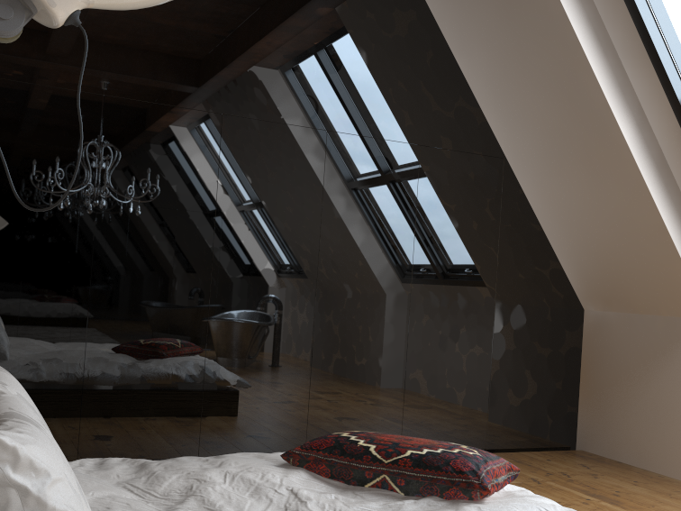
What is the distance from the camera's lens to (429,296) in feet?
17.1

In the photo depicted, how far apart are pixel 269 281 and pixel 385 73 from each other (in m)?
1.53

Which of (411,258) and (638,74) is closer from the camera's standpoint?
(638,74)

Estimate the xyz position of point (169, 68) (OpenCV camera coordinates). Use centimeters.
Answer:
(-96, -105, 453)

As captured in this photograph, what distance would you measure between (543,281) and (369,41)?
2.05 meters

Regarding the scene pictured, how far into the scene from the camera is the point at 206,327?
4.60 meters

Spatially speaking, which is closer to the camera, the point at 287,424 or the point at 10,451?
the point at 10,451

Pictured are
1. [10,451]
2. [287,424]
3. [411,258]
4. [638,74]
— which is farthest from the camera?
[411,258]

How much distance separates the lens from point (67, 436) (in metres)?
4.28

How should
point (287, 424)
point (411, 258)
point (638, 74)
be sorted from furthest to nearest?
1. point (411, 258)
2. point (287, 424)
3. point (638, 74)

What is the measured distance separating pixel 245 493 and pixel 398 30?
11.5 feet

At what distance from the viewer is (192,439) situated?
14.9 ft

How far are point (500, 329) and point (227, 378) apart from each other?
6.35ft

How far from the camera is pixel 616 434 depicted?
5.36 metres

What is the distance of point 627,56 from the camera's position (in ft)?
14.5

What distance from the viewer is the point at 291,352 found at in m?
4.81

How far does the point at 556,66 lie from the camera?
4599 mm

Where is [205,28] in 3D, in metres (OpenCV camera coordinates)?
(-0.77, -1.30, 4.61)

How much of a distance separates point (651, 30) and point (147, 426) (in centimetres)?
347

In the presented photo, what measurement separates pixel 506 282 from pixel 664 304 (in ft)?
3.35

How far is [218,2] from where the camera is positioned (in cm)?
464

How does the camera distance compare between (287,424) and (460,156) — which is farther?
(460,156)

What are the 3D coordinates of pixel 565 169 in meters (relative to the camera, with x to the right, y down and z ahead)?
(1.42, -0.54, 5.05)
